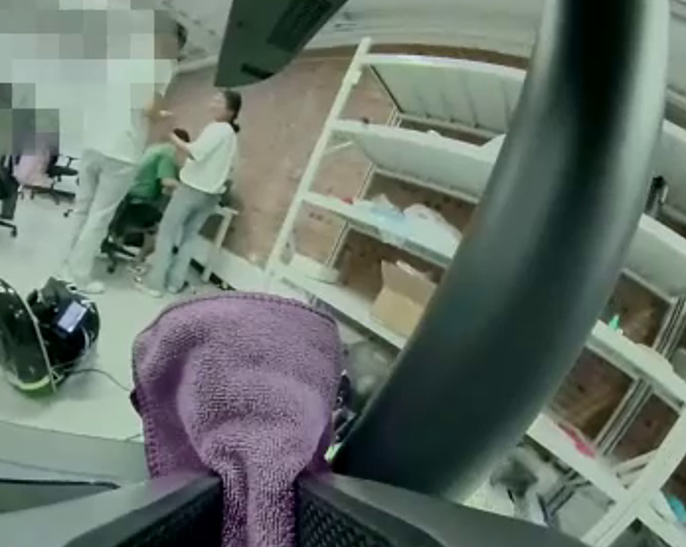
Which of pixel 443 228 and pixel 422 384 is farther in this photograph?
pixel 443 228

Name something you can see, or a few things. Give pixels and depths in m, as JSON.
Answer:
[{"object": "thick dark curved pole", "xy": [528, 210], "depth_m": 0.085}]

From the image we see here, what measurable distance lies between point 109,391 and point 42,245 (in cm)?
187.9

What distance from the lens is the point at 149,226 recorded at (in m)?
2.185

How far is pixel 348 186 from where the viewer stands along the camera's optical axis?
2.331m

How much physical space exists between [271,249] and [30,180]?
210.0 cm

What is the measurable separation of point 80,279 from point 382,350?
206.1cm

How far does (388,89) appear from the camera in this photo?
1893 mm

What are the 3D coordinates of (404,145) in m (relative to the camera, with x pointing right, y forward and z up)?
(0.323, 1.519, 0.646)

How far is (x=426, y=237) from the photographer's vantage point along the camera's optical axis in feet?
4.413

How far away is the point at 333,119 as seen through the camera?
5.383ft

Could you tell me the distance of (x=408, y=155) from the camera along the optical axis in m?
1.649

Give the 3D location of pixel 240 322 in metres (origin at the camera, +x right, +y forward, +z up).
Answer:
(-0.037, 0.102, -0.018)

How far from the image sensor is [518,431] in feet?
0.273

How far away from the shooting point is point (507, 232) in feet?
0.291

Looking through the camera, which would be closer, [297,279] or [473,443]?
[473,443]

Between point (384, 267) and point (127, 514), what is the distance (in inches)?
52.65

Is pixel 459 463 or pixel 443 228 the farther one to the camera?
pixel 443 228
